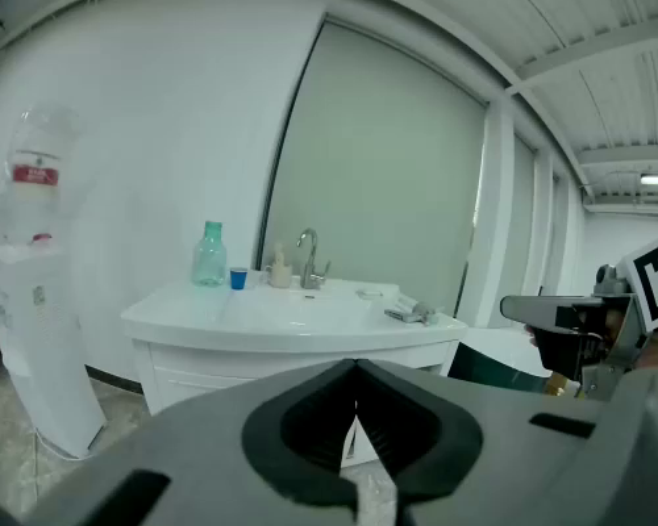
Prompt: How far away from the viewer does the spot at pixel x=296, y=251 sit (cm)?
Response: Looks like 103.3cm.

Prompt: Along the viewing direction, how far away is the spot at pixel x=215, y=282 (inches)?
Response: Depth: 28.1in.

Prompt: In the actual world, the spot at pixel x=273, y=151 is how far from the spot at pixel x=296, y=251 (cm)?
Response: 49.7cm or so.

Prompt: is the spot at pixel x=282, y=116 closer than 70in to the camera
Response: Yes.

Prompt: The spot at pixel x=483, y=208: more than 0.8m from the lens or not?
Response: Yes.

